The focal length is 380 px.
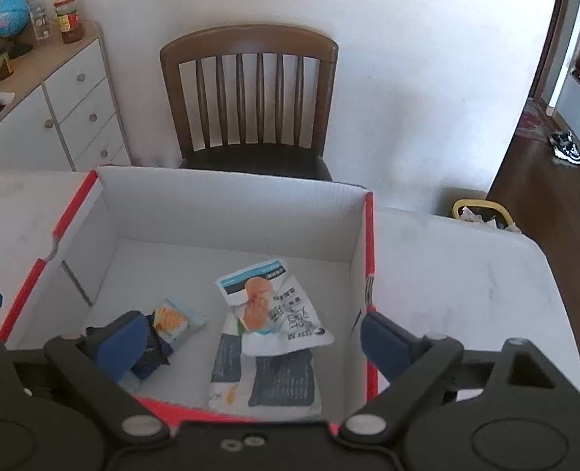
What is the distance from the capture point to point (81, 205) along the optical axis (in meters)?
0.321

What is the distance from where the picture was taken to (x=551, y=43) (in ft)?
6.633

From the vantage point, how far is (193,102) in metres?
0.980

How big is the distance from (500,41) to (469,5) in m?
0.138

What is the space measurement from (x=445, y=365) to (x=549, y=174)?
92.30 inches

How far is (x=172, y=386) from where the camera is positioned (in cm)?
31.2

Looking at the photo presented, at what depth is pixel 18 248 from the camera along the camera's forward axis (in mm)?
403

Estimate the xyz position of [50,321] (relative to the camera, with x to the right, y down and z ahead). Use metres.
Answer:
(-0.212, 0.078, 0.283)

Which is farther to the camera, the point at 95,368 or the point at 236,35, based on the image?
the point at 236,35

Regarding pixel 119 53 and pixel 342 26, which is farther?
pixel 119 53

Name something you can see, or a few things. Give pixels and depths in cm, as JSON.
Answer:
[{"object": "wooden chair", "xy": [251, 94], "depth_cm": 99.5}, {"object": "white drawer cabinet", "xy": [59, 109], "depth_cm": 79.1}, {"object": "red-and-white cardboard box", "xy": [368, 236], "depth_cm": 30.6}, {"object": "grey-white bag", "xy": [264, 381], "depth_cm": 28.4}]

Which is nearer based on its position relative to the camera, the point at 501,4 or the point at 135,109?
the point at 501,4

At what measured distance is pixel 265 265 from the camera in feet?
1.174

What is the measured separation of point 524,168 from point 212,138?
1.768 metres

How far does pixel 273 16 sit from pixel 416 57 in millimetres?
396

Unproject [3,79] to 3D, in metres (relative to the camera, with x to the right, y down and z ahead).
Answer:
(-0.740, -0.411, 0.715)

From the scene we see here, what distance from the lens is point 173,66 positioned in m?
0.850

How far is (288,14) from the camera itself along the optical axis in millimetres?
859
